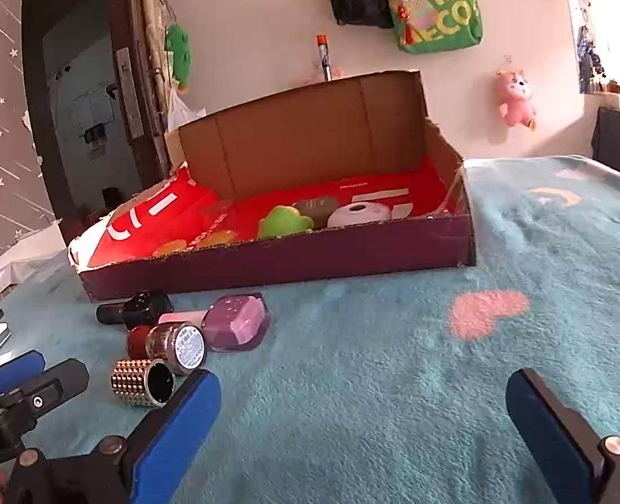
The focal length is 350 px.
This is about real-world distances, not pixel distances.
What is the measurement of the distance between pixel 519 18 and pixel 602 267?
1.362 m

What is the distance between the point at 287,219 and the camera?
273 mm

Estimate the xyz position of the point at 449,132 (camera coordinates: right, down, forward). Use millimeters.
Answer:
(528, -475, 1225)

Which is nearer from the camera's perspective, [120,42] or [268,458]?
[268,458]

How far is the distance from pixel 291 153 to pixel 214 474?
1.344ft

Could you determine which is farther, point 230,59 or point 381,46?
point 230,59

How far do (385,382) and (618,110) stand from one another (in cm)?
146.7

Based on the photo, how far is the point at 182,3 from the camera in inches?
47.09

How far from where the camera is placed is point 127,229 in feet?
1.224

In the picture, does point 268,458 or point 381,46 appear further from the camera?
point 381,46

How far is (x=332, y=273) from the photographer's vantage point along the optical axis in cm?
23.6

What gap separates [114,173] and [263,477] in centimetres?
463.7

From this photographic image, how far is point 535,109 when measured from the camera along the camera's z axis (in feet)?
3.577

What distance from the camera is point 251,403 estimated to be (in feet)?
0.494

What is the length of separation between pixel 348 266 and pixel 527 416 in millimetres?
161

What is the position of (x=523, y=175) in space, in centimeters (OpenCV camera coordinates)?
(26.3, -10.1, 36.9)

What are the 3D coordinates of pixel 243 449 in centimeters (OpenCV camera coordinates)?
(-3.0, 8.1, 12.6)

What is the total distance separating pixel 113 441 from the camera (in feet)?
0.220

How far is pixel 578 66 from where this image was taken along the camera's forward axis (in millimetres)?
963

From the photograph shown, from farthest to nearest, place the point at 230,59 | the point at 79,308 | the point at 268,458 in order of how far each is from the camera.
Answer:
the point at 230,59
the point at 79,308
the point at 268,458

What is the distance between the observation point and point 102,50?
126.94 inches

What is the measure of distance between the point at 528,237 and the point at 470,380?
15.1 centimetres

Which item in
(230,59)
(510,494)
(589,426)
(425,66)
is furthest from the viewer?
(230,59)
